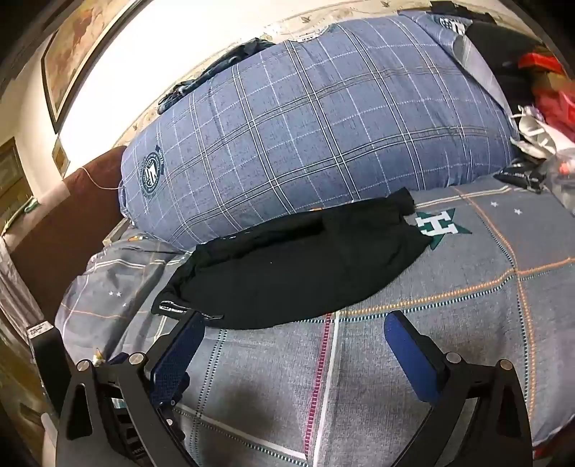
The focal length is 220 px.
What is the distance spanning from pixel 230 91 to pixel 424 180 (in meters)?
0.520

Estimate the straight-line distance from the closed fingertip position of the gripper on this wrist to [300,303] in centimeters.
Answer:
15.6

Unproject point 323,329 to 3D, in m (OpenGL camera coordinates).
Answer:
(0.036, -0.095, -0.241)

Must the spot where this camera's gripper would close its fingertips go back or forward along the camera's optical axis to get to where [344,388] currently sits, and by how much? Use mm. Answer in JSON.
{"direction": "forward", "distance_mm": 48}

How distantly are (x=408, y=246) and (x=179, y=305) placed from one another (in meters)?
0.370

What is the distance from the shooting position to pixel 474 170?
36.3 centimetres

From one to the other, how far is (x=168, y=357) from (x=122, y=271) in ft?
2.239

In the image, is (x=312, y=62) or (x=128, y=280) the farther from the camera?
(x=128, y=280)

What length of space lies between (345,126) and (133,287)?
701mm

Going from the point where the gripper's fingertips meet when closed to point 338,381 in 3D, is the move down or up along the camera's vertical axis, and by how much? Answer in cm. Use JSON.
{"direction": "down", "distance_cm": 9.5}

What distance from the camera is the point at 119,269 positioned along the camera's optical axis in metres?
0.542

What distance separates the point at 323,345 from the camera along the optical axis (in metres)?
0.224

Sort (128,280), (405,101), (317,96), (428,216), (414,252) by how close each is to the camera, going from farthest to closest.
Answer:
1. (128,280)
2. (317,96)
3. (405,101)
4. (428,216)
5. (414,252)

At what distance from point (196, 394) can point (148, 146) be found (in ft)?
2.417

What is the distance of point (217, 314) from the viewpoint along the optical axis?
0.315 metres

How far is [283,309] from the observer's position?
28.3 centimetres

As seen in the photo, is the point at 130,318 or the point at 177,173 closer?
the point at 130,318

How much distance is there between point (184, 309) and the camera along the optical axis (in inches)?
12.65

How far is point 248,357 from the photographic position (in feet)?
0.815

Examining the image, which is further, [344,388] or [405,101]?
[405,101]

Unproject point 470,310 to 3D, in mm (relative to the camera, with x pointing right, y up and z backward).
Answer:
(187, -67, -170)

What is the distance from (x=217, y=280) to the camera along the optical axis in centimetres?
39.9

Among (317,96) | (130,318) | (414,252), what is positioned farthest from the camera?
(130,318)

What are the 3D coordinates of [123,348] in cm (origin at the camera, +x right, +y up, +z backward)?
(-39.5, -23.8, -36.2)

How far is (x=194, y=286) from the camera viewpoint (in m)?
0.421

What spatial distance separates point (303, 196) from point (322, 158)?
0.099m

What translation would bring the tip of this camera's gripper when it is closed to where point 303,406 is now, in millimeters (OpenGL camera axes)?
(10, -120, -48)
